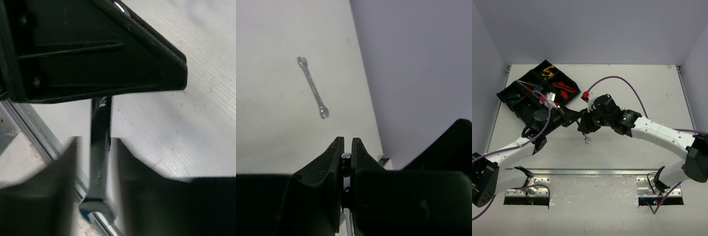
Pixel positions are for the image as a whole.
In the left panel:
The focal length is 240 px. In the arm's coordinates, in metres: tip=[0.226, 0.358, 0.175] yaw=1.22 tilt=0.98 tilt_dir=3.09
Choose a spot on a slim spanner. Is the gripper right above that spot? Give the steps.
Slim spanner: pixel (100, 120)
Where the gripper would land: (153, 132)
Offset right in the picture ≈ 0.011 m (measured in the arm's xy plane; from this camera angle, the point appears left of the landing spot)
Offset up in the picture ≈ 0.015 m
Picture right, in the arm's axes = (cos(yaw), sin(yaw)) = (cos(1.22), sin(1.22)) = (0.344, 0.939)
Picture up, in the arm's axes = (-sin(yaw), cos(yaw)) = (-0.939, 0.344)
Move = offset right · picture right + offset up · picture up = 0.011 · (0.344, 0.939) + 0.015 · (-0.939, 0.344) = (-0.010, 0.015) m
Target = tip + move = (0.226, 0.358) + (-0.010, 0.015) = (0.216, 0.373) m
Distance to move = √((-0.010)² + 0.015²) = 0.018 m
Lined up (within 0.02 m)? 0.018 < 0.02, so yes
